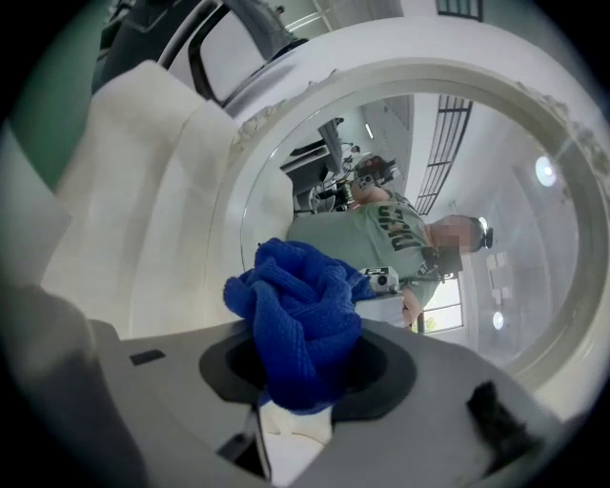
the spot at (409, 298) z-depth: 0.447 m
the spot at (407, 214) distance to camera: 0.560 m
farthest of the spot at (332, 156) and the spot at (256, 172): the spot at (332, 156)
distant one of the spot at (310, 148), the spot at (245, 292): the spot at (310, 148)
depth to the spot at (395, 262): 0.502 m
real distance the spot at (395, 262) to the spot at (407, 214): 0.236 m
